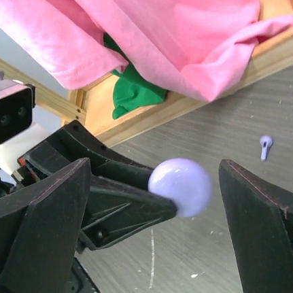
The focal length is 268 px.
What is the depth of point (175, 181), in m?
0.198
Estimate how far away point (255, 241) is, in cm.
9.5
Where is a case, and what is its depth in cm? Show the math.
Location: (180, 186)
Edges: (159, 165), (206, 206)
Size in the image = √((206 − 159)² + (206 − 165)²) = 62 px
Real size ≈ 4.8 cm
Distance = focal length × real size / size in the image = 268 × 4.8 / 62 = 20.7 cm
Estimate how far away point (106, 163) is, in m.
0.236
